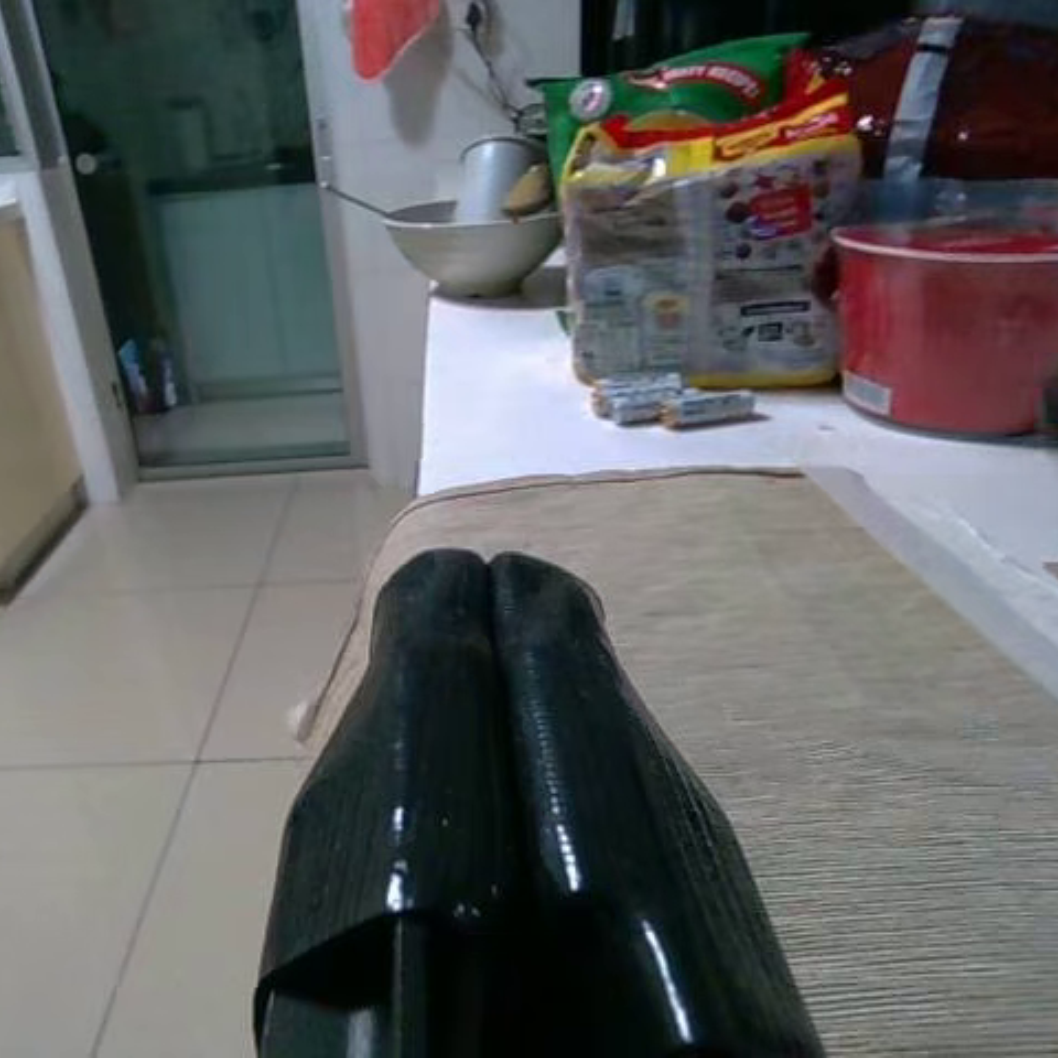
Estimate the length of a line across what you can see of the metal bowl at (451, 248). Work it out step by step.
Physical span ~ 12.4 cm
Edges: (395, 242), (546, 258)
Span in pixels = sqrt((546 - 395)**2 + (258 - 242)**2) = 152 px
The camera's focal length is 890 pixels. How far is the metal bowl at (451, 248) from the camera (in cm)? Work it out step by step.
Depth = focal length * physical span / span in pixels = 890 * 12.4 / 152 = 72.6 cm
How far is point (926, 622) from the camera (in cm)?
28.1
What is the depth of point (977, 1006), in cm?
16.8
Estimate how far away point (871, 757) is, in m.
0.229
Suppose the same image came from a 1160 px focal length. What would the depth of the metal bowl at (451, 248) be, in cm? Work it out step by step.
Depth = focal length * physical span / span in pixels = 1160 * 12.4 / 152 = 94.6 cm
